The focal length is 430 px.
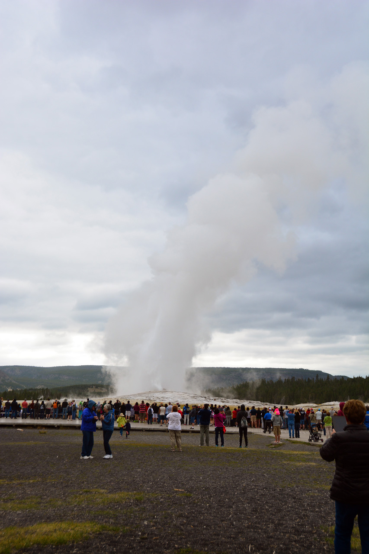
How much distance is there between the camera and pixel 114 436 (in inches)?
1213

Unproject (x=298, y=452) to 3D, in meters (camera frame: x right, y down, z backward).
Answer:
(5.56, 8.59, -21.16)

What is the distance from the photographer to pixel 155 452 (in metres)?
20.2

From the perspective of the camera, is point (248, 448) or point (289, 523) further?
point (248, 448)

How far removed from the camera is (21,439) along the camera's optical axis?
25.7 m

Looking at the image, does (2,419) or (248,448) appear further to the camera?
(2,419)

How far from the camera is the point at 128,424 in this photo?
95.0 ft

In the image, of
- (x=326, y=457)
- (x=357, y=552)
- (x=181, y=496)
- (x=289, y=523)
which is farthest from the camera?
(x=181, y=496)

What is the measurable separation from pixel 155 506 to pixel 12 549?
3.66 metres

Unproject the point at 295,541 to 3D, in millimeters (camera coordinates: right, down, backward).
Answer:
(1835, 4365, -7148)

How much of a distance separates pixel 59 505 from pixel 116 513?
1.40m

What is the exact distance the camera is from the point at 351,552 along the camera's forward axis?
6938 millimetres

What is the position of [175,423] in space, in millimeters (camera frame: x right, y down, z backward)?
(-410, 6941, -20531)

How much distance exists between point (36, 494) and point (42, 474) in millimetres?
3439

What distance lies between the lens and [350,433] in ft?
18.6

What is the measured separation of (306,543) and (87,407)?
37.6ft

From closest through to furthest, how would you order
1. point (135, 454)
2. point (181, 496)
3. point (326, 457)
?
point (326, 457)
point (181, 496)
point (135, 454)

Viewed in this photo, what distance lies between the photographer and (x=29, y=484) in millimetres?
11742

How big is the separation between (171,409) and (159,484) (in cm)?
2670

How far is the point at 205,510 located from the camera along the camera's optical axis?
9.00 meters

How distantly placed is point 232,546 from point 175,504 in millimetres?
2915

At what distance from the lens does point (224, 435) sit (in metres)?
33.1

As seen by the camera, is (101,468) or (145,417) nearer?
(101,468)
